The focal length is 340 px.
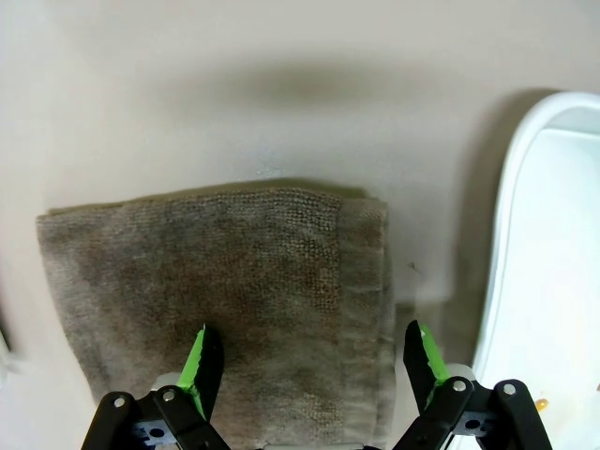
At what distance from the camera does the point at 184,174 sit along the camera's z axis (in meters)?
0.14

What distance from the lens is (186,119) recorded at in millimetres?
129

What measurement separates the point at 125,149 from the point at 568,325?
259 millimetres

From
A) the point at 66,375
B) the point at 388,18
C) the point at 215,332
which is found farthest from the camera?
the point at 66,375

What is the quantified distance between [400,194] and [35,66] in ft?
0.61

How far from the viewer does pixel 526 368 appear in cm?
16.4

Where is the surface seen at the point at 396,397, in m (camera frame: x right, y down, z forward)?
(0.052, 0.088, 0.163)

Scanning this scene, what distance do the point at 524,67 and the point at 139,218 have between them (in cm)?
18.4

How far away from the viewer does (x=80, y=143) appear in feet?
0.43

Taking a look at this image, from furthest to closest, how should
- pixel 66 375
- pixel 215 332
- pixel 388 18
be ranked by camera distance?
pixel 66 375 > pixel 215 332 > pixel 388 18

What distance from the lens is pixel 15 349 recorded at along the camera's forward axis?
16.5cm

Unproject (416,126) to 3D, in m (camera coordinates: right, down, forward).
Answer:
(0.048, -0.044, 0.130)

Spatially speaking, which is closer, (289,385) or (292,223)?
(292,223)

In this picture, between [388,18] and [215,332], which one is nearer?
[388,18]

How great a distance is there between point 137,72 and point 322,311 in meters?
0.13

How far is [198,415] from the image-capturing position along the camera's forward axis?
8.7 centimetres

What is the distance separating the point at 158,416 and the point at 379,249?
95mm

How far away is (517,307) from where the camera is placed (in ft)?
0.50

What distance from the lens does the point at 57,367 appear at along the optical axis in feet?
0.55

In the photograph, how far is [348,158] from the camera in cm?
13.4

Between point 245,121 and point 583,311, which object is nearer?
point 245,121

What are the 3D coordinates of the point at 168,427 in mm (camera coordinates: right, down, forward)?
(-39, 57, 84)

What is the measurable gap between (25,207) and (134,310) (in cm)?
8.4
